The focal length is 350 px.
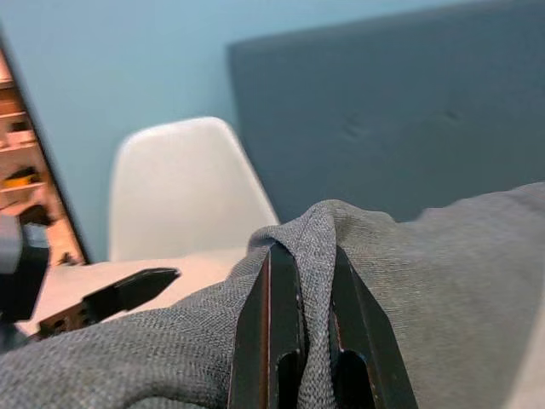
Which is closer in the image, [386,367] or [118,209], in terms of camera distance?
[386,367]

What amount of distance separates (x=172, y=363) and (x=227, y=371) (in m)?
0.014

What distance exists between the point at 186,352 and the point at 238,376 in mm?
23

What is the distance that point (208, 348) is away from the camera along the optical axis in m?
0.082

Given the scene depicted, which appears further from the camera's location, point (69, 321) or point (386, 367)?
point (69, 321)

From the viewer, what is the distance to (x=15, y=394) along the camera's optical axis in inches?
2.47

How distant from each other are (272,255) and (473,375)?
0.266 feet

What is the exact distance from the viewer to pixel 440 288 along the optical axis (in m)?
0.119

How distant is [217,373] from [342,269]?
38mm

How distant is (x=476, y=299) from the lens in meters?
0.127

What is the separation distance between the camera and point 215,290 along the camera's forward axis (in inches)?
4.47

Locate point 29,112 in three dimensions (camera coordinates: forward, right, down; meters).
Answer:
(0.709, -0.503, -0.183)

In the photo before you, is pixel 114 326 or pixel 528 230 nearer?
pixel 114 326

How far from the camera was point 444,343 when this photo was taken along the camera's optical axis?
0.110 metres

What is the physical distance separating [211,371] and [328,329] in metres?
0.028

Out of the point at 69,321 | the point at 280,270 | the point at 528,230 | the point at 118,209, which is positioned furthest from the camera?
the point at 118,209

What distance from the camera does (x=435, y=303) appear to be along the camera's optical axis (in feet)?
0.377

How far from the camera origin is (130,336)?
78 millimetres

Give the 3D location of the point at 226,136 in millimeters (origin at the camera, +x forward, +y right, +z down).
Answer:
(692, -93, -128)

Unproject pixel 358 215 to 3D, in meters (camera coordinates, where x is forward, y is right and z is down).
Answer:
(0.127, 0.031, 0.005)

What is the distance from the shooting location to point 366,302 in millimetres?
75

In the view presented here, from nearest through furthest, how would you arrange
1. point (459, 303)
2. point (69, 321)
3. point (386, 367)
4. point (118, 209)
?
point (386, 367) → point (459, 303) → point (69, 321) → point (118, 209)

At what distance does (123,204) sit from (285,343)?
70.0 centimetres
